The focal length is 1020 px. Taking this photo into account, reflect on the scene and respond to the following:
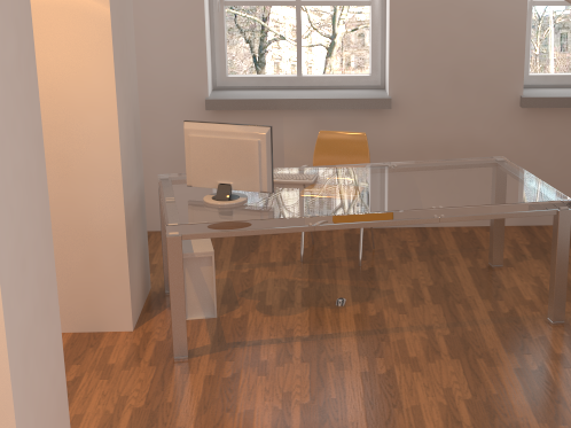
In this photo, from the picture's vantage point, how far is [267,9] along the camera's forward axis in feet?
30.5

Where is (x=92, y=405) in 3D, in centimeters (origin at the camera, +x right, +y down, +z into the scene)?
(-93, 93, 500)

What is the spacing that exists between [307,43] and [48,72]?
4256 millimetres

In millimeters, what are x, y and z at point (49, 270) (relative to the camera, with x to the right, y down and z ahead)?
(-913, 220, 4057)

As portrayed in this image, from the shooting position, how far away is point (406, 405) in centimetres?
487

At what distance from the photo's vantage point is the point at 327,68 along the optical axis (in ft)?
31.0

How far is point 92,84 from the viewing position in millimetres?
5479

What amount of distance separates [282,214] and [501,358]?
1402 millimetres

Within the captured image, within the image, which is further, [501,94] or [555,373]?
[501,94]

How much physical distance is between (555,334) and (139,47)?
358 cm

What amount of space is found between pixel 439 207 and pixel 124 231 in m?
1.74

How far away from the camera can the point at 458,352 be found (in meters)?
5.44

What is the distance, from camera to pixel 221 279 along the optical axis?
6662 mm

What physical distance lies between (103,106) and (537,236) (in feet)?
11.3

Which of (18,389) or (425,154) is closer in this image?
(18,389)

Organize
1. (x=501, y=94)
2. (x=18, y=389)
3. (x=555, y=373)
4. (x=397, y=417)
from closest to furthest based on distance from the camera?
(x=18, y=389) < (x=397, y=417) < (x=555, y=373) < (x=501, y=94)

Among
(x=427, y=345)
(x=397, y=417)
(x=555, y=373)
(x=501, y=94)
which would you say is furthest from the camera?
(x=501, y=94)

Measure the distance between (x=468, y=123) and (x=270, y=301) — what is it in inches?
87.2

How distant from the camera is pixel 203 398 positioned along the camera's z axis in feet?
16.5

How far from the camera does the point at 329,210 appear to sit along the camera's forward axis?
546cm

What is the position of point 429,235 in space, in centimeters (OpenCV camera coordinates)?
(106, 16, 745)

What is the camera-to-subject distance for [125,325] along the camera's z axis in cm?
586

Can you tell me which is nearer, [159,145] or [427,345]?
[427,345]
